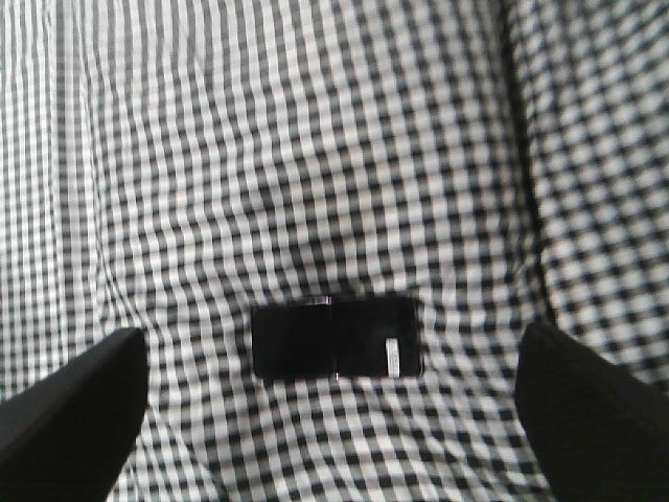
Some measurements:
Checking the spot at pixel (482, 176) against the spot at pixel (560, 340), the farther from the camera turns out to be the spot at pixel (482, 176).
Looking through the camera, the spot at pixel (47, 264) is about 696 mm away.
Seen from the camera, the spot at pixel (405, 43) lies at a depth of 461 mm.
